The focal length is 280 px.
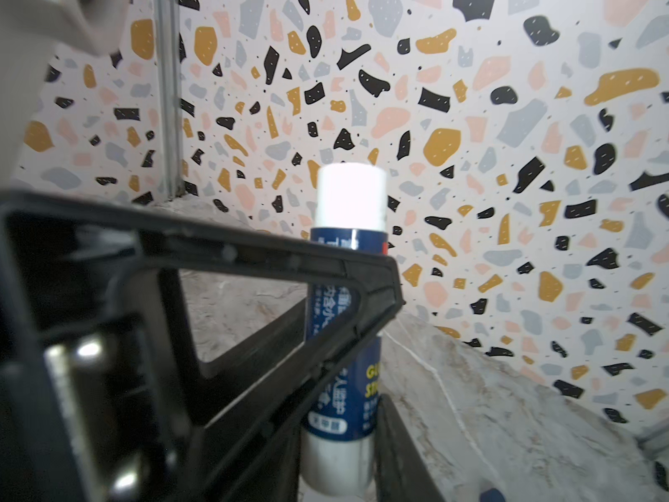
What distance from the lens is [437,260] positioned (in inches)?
23.30

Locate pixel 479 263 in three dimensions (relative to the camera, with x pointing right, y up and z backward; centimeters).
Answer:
(29.0, -2.4, -56.1)

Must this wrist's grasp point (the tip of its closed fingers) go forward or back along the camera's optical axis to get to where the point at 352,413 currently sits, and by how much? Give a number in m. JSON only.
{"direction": "back", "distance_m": 0.017}

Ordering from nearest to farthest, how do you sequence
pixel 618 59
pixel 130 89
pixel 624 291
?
pixel 618 59, pixel 624 291, pixel 130 89

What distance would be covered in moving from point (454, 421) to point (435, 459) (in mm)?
77

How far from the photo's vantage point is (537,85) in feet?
1.358

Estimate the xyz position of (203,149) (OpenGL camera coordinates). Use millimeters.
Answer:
(-318, 231, -685)

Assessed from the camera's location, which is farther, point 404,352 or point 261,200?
point 261,200

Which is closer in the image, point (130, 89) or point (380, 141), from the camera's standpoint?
point (380, 141)

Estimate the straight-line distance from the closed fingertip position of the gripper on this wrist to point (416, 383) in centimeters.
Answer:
46.8

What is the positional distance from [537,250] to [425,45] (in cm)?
38.5

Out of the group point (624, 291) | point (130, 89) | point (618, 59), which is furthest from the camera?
point (130, 89)

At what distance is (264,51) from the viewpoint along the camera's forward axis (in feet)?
1.757

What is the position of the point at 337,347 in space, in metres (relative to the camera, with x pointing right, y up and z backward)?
(0.001, -0.024, -0.074)

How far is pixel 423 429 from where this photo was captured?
447mm

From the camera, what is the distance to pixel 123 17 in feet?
0.257

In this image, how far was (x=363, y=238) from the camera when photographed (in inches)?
3.14

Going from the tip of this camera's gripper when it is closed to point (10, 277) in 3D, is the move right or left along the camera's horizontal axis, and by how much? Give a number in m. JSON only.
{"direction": "left", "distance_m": 0.043}

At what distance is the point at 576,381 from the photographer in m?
0.586

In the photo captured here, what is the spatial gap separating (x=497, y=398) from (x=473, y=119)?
477mm

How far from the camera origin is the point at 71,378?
42mm

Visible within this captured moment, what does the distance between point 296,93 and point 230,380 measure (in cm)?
56.5

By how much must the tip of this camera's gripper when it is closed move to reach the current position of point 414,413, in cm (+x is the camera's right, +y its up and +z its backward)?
(13.0, -19.9, -36.6)

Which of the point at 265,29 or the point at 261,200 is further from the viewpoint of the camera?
the point at 261,200

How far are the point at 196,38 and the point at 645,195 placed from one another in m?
0.830

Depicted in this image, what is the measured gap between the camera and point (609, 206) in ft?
1.449

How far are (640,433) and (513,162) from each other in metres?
0.594
